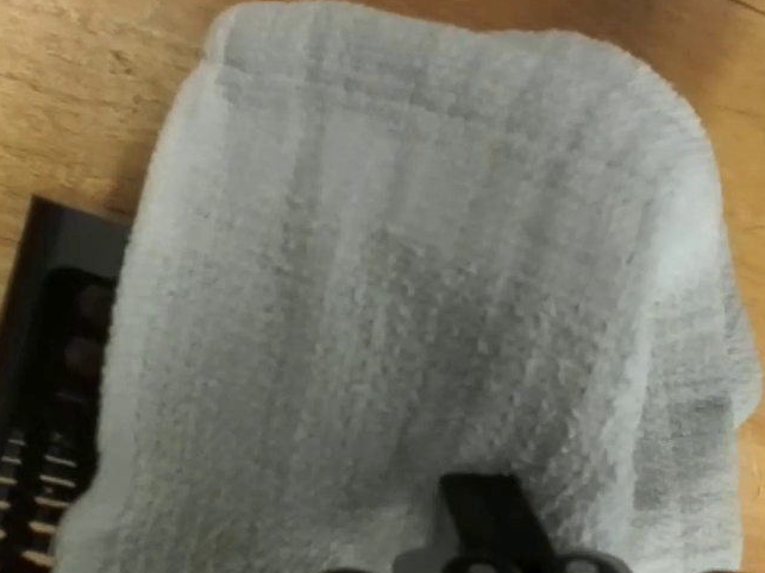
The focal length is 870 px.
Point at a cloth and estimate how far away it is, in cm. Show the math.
Position in the image: (428, 301)
Edges: (107, 348), (735, 429)
Span in the image = sqrt((735 - 107)^2 + (429 - 348)^2) = 633 px
Actual span ≈ 12.5 cm
Depth = focal length * actual span / span in the image = 870 * 12.5 / 633 = 17.2 cm
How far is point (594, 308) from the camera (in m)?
0.151
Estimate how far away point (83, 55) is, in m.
0.270
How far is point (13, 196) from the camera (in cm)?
27.5
